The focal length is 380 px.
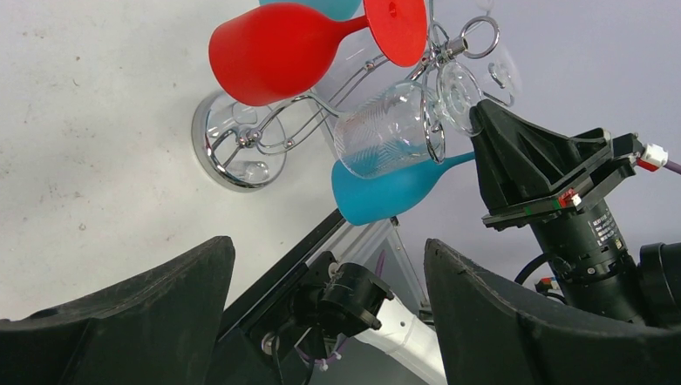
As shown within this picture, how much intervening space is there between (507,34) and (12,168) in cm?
62.8

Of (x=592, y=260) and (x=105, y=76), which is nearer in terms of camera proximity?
(x=592, y=260)

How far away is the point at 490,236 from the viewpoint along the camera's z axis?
71.9cm

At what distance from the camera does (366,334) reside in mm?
474

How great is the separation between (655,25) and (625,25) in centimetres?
3.1

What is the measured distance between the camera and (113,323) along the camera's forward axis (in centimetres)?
7.1

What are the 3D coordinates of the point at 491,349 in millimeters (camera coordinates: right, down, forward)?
(33, 34, 81)

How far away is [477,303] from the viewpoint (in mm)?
90

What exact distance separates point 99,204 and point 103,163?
0.046 m

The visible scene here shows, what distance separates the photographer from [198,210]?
0.482 metres

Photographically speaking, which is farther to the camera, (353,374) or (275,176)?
(353,374)

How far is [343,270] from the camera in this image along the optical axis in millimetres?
499

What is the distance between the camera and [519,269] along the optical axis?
72.2 centimetres

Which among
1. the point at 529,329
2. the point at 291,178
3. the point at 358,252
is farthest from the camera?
the point at 358,252

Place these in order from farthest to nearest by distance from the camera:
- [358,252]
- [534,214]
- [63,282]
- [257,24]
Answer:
[358,252]
[63,282]
[257,24]
[534,214]

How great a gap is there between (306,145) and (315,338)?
1.040 feet

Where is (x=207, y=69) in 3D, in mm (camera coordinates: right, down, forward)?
(-186, -172, 528)

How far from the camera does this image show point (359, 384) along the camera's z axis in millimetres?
642

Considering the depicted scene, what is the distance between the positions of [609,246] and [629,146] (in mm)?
107

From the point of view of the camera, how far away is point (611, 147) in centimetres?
30.5

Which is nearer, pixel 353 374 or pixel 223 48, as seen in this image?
pixel 223 48

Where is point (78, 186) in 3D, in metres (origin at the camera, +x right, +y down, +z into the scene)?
(-0.272, -0.006, 0.388)

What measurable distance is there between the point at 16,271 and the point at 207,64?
333mm
